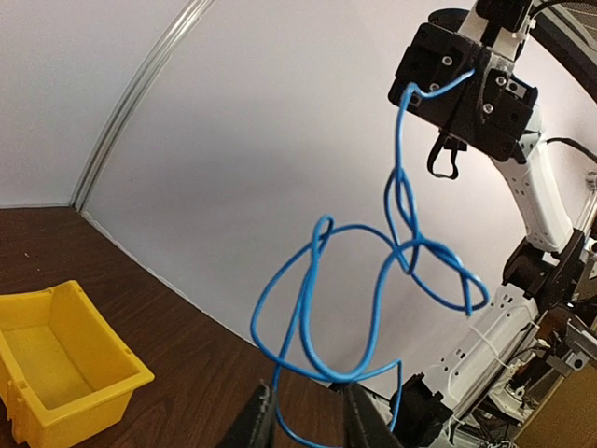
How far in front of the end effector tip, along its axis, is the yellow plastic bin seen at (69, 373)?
About 0.092 metres.

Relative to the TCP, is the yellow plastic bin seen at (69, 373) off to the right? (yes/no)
No.

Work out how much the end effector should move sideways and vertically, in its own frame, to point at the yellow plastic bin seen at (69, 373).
Left: 0.246 metres / down: 0.143 metres.

